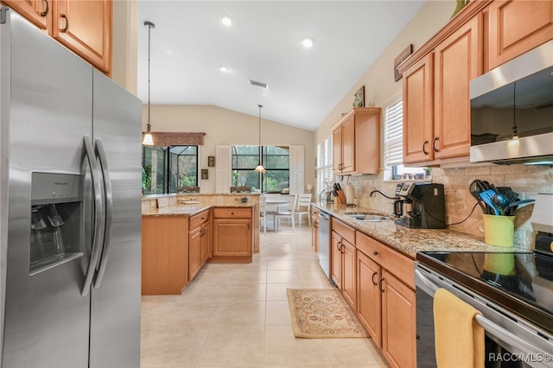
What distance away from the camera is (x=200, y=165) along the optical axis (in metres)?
7.78

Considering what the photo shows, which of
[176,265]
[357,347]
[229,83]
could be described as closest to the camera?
[357,347]

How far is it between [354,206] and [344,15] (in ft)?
7.86

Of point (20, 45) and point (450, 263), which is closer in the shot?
point (20, 45)

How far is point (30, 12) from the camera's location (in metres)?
0.96

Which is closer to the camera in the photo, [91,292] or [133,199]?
[91,292]

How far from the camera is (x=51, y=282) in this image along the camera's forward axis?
33.6 inches

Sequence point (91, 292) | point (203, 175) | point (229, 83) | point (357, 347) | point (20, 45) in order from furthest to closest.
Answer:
point (203, 175)
point (229, 83)
point (357, 347)
point (91, 292)
point (20, 45)

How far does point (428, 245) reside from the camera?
1392mm

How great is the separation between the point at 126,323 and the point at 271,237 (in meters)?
4.86

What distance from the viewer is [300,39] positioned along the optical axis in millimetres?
3248

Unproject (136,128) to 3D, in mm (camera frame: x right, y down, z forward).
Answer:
(-745, -296, 1380)

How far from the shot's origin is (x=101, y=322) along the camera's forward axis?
3.63 feet

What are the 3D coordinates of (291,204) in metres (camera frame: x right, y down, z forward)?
(0.46, 0.62, 7.96)

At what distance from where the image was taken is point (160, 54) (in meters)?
4.56

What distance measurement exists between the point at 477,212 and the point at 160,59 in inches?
205

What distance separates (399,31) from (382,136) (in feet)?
3.70

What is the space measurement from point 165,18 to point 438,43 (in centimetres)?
335

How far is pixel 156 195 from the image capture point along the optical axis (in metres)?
3.71

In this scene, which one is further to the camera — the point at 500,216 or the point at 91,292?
the point at 500,216

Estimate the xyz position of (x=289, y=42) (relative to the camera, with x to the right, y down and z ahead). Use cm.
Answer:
(17, -184, 339)

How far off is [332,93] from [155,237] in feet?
12.4

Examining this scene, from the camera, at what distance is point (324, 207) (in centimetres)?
357
